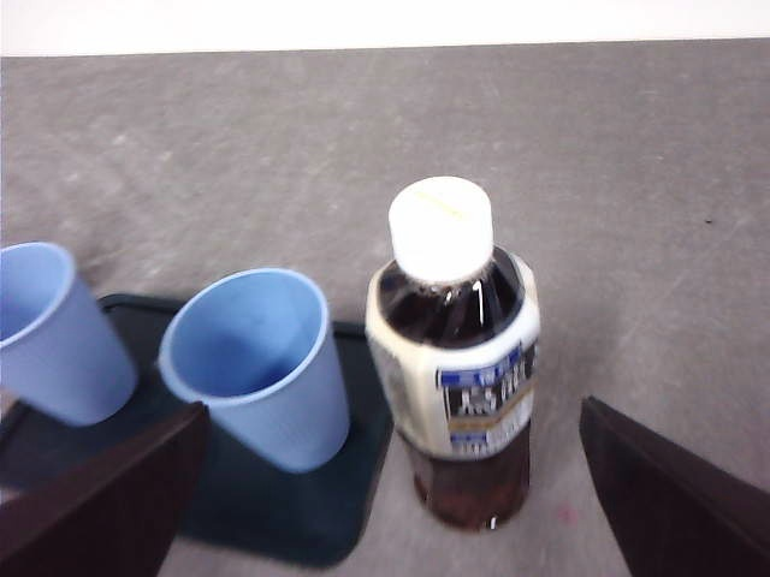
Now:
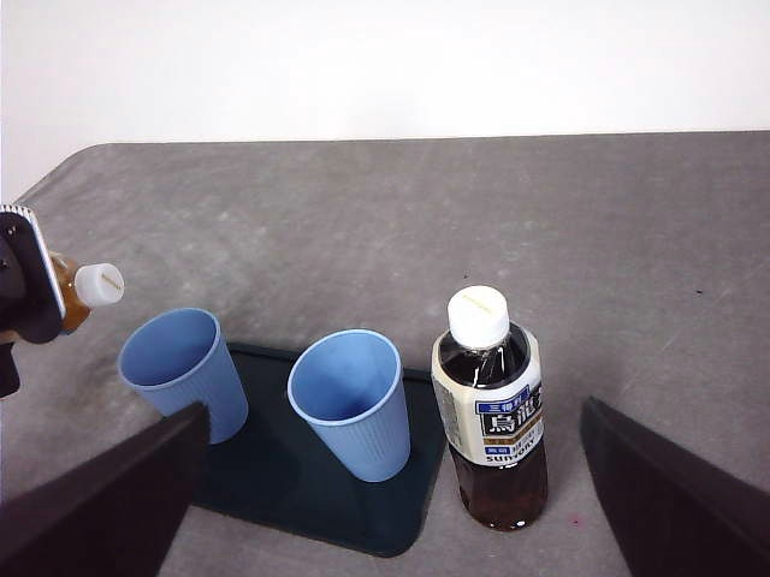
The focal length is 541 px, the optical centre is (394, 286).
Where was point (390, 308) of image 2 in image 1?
[326, 248]
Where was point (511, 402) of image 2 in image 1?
[494, 369]
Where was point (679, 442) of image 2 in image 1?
[695, 410]
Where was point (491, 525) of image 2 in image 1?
[456, 525]
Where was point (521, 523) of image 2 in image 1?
[495, 520]
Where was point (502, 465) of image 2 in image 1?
[474, 457]
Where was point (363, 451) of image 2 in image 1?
[278, 437]
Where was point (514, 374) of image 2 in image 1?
[499, 325]
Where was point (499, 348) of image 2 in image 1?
[476, 283]
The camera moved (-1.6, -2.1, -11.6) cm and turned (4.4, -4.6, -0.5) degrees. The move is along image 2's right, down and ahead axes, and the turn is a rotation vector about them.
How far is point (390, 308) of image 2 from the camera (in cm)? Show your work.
Same point in image 1: (326, 248)
Lens distortion: small
Corrected for the turn = (326, 248) rotated by (-4.4, 4.6, 0.5) degrees = (370, 289)
Shift in x = 370 - 390 = -20 px
Pixels from centre = 370 - 394 = -24 px
Depth = (focal length * move right - pixels from centre * move ahead) / shift = (541 * (-1.6) - (-24) * (-11.6)) / (-20) = (-865.6 - 278.4) / (-20) = -1144 / (-20) = 57.2 cm
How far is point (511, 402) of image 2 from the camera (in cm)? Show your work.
Same point in image 1: (494, 369)
Lens distortion: small
Corrected for the turn = (494, 369) rotated by (-4.4, 4.6, 0.5) degrees = (541, 415)
Shift in x = 541 - 511 = 30 px
Pixels from centre = 541 - 394 = 147 px
Depth = (focal length * move right - pixels from centre * move ahead) / shift = (541 * (-1.6) - 147 * (-11.6)) / 30 = (-865.6 - (-1705.2)) / 30 = 839.6 / 30 = 28.0 cm
